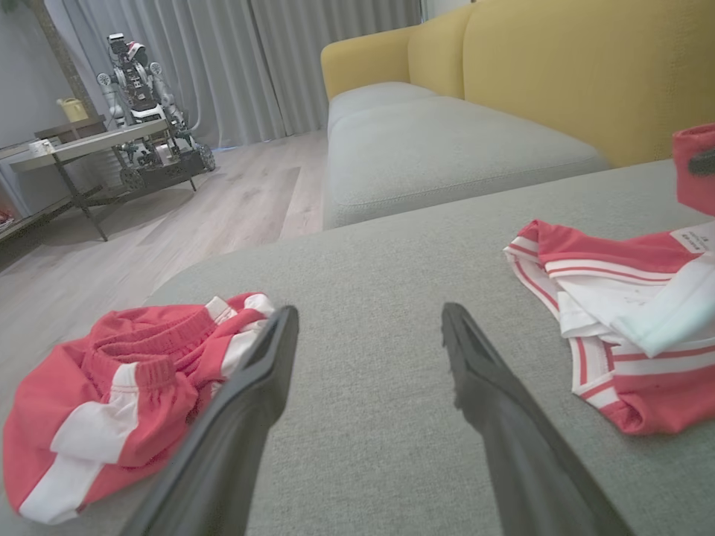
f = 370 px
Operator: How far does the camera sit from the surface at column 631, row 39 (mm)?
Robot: 580 millimetres
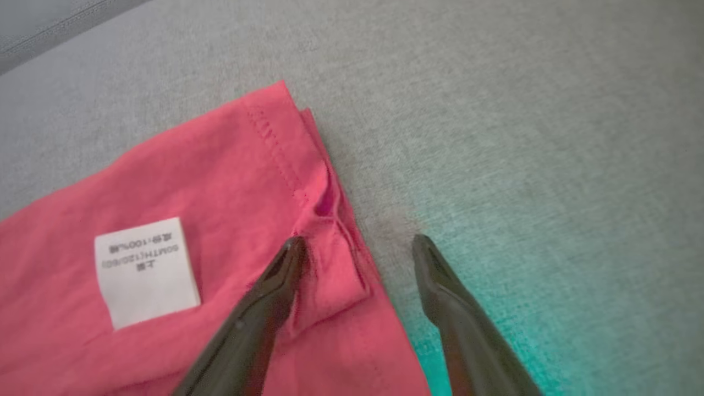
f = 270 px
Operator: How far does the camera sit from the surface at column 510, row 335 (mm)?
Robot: 86 millimetres
